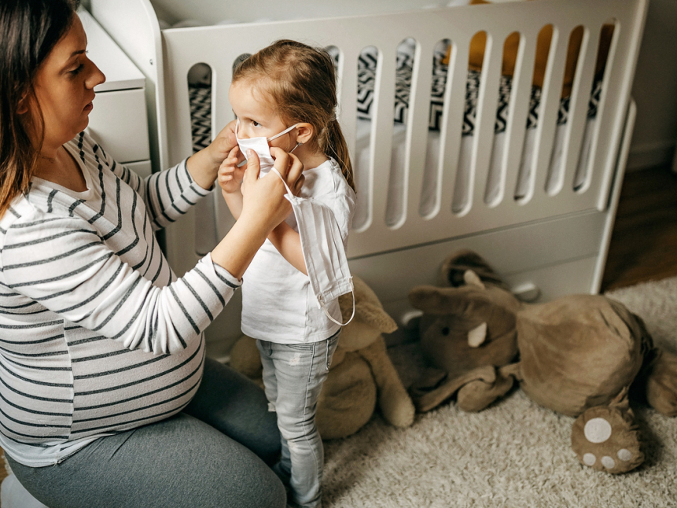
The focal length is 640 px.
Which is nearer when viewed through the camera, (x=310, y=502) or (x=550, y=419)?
(x=310, y=502)

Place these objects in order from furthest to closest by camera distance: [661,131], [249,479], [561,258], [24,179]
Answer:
1. [661,131]
2. [561,258]
3. [249,479]
4. [24,179]

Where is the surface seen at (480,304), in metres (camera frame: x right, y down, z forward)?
(0.34, 0.12, 1.55)

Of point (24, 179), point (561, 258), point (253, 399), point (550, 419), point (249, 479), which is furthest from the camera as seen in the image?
point (561, 258)

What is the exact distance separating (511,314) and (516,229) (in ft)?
0.98

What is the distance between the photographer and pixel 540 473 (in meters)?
1.35

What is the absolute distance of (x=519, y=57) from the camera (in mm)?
1514

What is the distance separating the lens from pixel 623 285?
2.06m

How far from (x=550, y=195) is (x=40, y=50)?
1369 mm

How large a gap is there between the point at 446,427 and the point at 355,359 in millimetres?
267

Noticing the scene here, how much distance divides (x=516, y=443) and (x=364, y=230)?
0.59 meters

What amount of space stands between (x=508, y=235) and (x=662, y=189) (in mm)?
1349

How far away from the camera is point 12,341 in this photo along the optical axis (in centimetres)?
89

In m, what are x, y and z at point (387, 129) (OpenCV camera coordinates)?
(0.11, -0.28, 1.44)

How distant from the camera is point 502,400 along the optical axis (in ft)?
5.12

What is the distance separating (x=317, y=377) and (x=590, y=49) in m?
1.09

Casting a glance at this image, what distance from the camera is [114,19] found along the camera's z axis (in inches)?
52.5

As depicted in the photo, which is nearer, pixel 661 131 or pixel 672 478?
pixel 672 478

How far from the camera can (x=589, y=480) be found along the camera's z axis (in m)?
1.33

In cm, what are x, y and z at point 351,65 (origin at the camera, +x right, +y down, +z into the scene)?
(3, -39, 132)

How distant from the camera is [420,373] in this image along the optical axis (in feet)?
5.40

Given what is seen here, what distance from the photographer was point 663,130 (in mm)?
2894
